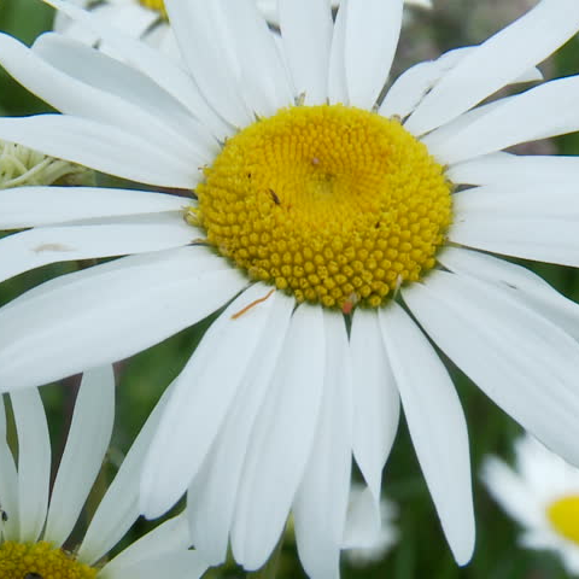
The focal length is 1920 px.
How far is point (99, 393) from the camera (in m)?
0.13
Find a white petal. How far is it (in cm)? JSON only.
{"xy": [91, 320], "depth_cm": 12.3}
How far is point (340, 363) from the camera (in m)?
0.13
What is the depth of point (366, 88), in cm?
14.3
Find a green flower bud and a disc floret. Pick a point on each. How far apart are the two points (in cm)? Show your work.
Green flower bud: at (19, 168), depth: about 14.2 cm
Disc floret: at (327, 204), depth: about 13.8 cm
Difference across the image: about 2.3 cm
Depth difference = 14.2 - 13.8 = 0.4 cm
Straight-line distance = sqrt(difference across the image^2 + depth difference^2) = sqrt(2.3^2 + 0.4^2) = 2.3 cm
